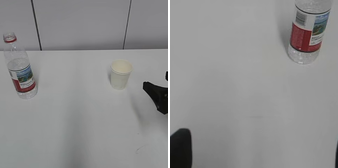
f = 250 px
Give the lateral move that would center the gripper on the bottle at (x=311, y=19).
right: 0.076 meters

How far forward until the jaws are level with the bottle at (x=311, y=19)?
0.325 meters

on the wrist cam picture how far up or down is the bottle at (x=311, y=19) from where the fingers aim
up: 0.018 meters

